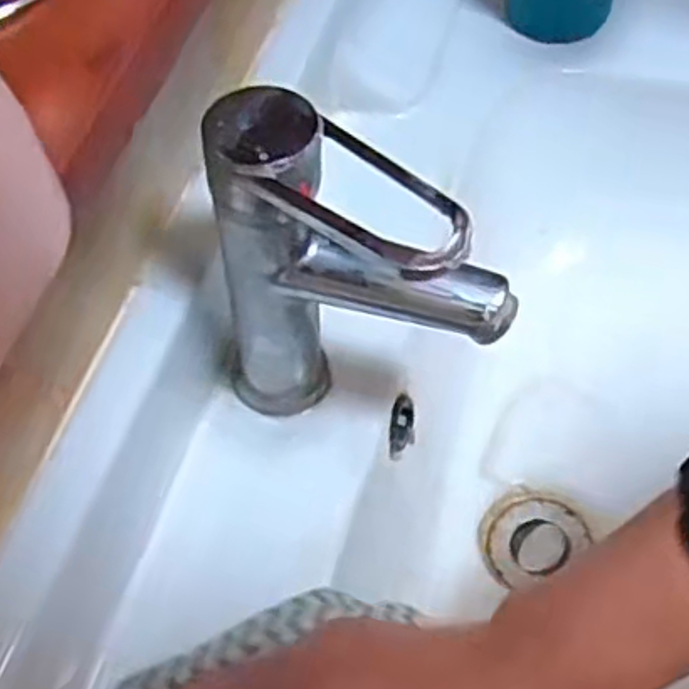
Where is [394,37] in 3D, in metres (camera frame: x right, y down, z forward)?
(0.031, -0.193, 0.598)

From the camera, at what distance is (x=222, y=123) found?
34.1 centimetres

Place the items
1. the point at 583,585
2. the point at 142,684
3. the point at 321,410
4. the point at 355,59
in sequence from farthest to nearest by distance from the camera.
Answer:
the point at 355,59 > the point at 321,410 > the point at 142,684 > the point at 583,585

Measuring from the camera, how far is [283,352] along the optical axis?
433mm

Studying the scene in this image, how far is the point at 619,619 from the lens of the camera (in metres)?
0.326

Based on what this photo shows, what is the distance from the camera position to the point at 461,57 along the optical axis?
61.0 centimetres

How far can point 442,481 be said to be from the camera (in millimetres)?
587

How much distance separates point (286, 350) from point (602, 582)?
0.174 meters

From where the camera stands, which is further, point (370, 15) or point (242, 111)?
point (370, 15)

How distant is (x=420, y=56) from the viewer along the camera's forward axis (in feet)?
1.976

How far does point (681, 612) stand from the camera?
0.321m

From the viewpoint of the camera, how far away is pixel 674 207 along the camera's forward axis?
0.587 meters

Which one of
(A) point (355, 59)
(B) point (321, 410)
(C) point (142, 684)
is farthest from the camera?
(A) point (355, 59)

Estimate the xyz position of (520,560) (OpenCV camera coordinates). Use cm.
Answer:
(10.4, 12.7, 56.2)

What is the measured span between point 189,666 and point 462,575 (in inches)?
8.26

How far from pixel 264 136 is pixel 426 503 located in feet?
1.014

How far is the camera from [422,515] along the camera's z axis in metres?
0.579

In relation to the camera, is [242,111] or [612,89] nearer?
[242,111]

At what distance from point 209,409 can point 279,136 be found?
17.2 cm

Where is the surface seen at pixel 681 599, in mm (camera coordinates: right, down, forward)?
(115, 87, 322)

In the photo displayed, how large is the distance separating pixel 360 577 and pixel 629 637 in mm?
252

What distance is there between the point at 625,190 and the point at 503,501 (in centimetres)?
21.0
